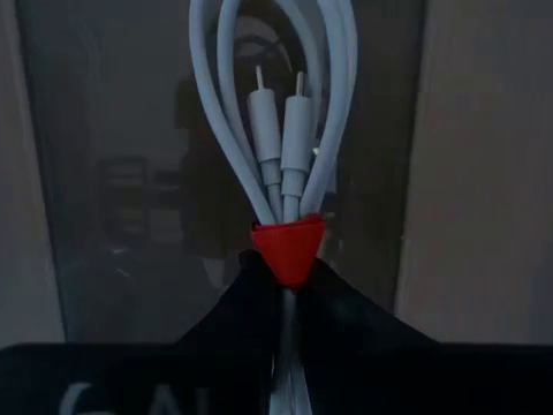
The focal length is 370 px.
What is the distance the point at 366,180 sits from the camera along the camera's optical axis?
13.2 cm

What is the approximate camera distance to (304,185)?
9.5 cm

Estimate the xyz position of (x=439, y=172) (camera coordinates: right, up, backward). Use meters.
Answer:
(0.058, 0.012, -0.136)

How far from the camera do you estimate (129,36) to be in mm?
112

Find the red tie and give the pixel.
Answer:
(286, 244)

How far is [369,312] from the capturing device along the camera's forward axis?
0.235 ft

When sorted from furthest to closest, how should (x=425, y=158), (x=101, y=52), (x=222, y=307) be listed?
(x=425, y=158), (x=101, y=52), (x=222, y=307)

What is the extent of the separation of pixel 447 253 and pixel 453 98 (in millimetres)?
56

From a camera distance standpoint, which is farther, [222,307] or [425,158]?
[425,158]

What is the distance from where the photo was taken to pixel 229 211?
129 millimetres

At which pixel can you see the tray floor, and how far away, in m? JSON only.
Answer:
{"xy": [114, 173], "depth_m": 0.121}

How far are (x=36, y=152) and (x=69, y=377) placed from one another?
0.356ft

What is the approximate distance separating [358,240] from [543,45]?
0.294 feet

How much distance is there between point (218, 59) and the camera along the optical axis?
0.317ft

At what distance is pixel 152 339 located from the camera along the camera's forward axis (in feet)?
0.449

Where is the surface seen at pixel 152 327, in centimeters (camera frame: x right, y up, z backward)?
(-4.6, -4.5, -13.6)

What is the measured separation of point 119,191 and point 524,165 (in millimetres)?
144

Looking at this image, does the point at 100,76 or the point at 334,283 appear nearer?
the point at 334,283

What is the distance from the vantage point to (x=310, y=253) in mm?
88
